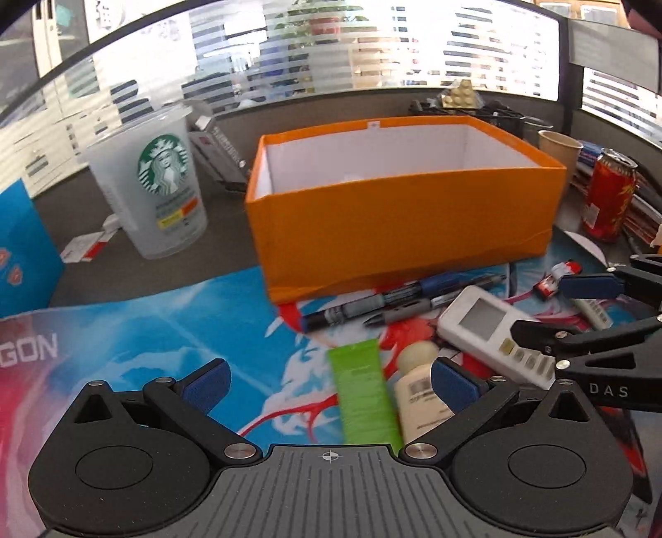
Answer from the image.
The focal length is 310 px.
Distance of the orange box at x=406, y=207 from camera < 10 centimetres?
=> No.
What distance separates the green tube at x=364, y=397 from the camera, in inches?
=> 7.3
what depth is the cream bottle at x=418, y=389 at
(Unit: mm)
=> 162
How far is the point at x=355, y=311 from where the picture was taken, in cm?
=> 24.1
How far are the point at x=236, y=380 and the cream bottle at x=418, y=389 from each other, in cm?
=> 13.4
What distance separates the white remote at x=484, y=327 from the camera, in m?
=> 0.208
